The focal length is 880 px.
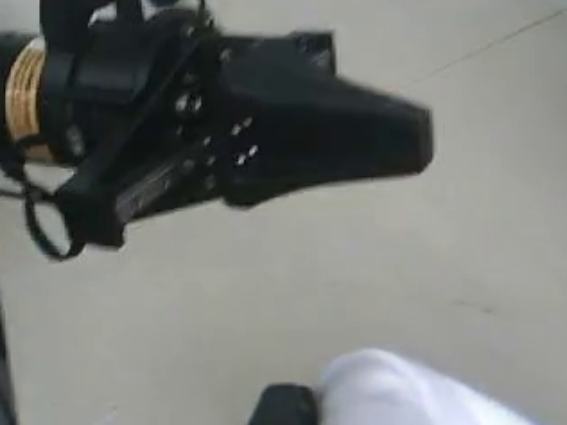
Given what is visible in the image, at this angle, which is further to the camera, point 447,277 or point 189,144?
point 447,277

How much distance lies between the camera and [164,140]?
1.112 ft

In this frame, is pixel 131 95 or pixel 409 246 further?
pixel 409 246

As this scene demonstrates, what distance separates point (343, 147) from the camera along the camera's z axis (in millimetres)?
321

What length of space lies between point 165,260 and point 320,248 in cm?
15.4

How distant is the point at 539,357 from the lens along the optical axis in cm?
59.6

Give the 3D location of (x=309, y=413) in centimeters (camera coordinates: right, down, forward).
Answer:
(0.3, 2.4, 10.6)

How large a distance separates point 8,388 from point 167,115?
49.7 cm

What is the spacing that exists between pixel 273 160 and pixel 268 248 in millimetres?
467

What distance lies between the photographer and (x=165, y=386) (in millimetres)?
690

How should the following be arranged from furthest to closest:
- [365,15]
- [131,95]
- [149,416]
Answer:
[365,15], [149,416], [131,95]

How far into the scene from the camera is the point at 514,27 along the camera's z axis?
100.5 cm

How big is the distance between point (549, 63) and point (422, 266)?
32.8cm

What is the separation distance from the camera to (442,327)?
649mm

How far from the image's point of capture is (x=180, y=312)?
761 mm

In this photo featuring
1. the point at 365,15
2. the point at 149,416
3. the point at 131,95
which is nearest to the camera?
the point at 131,95

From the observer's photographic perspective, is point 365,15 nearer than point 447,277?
No

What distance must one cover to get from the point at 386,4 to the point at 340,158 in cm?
89.8

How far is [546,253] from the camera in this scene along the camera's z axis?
26.72 inches

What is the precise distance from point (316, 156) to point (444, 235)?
429 millimetres

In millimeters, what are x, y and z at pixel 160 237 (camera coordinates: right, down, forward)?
(-120, 25, 870)

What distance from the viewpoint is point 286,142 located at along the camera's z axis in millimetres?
328

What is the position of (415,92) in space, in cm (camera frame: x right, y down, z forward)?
(14.3, -13.0, 95.1)
